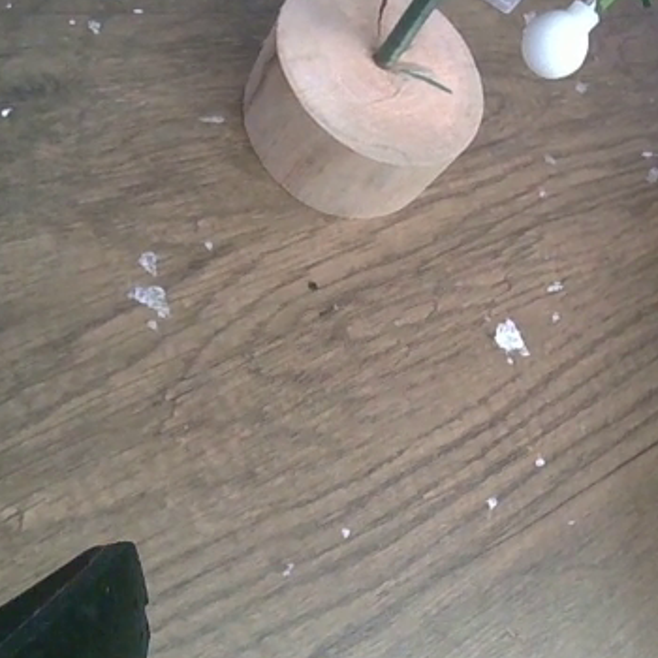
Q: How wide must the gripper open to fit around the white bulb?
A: 1.6 cm
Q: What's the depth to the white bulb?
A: 17.1 cm
